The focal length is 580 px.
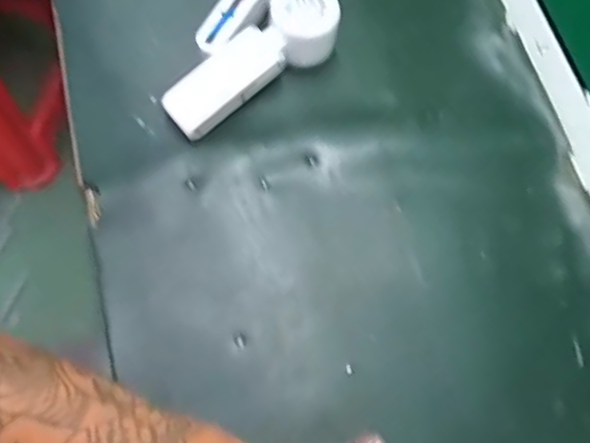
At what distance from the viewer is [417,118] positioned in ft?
1.662

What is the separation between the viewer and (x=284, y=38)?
1.564ft

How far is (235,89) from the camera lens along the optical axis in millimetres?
474

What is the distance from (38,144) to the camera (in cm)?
118.3

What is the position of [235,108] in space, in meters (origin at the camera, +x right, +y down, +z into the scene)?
(-0.050, -0.095, 0.486)

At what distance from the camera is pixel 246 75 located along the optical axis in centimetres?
47.6

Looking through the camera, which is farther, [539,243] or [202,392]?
[539,243]

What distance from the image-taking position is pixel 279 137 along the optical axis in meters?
0.493

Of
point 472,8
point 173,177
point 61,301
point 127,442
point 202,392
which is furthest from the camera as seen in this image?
point 61,301

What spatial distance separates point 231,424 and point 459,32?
0.386m

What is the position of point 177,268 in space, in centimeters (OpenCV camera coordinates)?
(-9.2, 3.6, 45.9)

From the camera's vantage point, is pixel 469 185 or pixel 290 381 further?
pixel 469 185

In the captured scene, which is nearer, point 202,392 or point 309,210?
point 202,392

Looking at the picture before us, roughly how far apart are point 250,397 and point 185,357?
55 mm

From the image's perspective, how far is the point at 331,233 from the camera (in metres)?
0.473

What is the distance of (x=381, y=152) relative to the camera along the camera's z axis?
0.498m

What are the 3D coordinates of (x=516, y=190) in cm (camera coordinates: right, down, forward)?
(18.4, -2.6, 49.0)

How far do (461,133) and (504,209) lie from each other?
7.3 cm

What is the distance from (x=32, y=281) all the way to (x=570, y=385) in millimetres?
1078

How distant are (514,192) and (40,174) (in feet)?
3.390

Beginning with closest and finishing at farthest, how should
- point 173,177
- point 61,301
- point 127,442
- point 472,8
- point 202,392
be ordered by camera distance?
1. point 127,442
2. point 202,392
3. point 173,177
4. point 472,8
5. point 61,301

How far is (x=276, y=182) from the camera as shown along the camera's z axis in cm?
48.5

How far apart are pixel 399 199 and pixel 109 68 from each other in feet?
1.004
